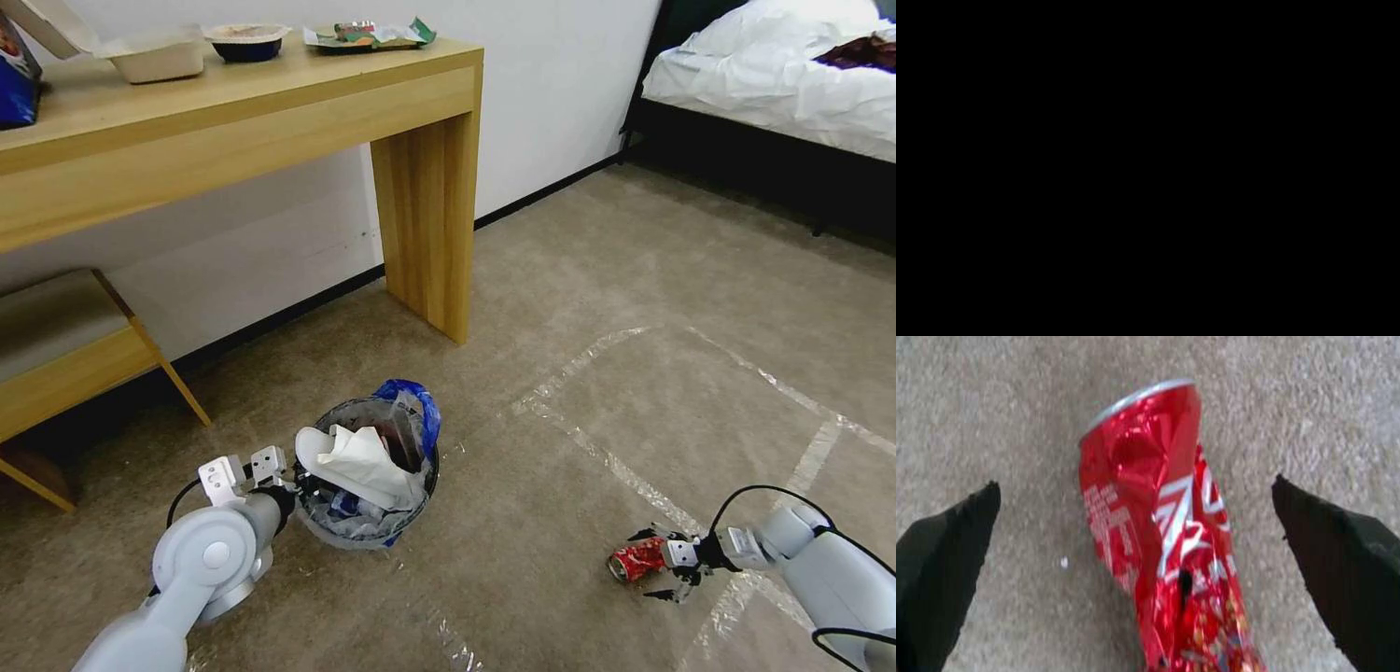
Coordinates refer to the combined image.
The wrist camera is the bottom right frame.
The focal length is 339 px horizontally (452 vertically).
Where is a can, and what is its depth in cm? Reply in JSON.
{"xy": [1166, 536], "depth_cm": 12.1}
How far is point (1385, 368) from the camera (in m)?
0.20
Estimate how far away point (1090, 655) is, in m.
0.15
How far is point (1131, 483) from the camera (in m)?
0.12
